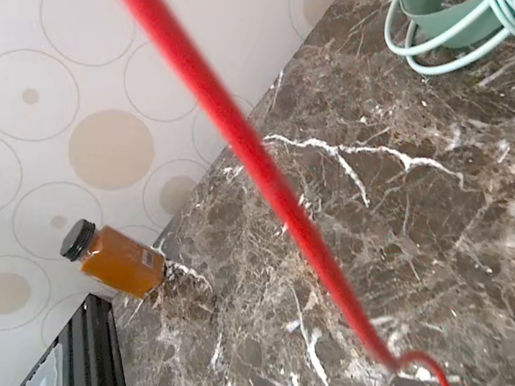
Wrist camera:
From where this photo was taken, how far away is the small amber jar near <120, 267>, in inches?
21.1 inches.
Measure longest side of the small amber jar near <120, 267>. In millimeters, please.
113 millimeters.
